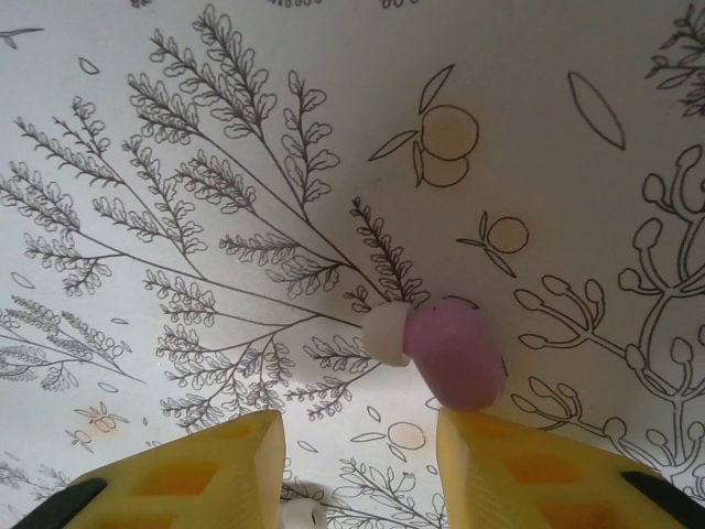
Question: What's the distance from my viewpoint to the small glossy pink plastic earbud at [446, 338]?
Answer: 7.8 cm

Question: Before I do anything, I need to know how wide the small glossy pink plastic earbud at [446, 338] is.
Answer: 1.6 cm

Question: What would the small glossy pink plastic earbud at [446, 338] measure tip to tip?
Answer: 2.8 cm

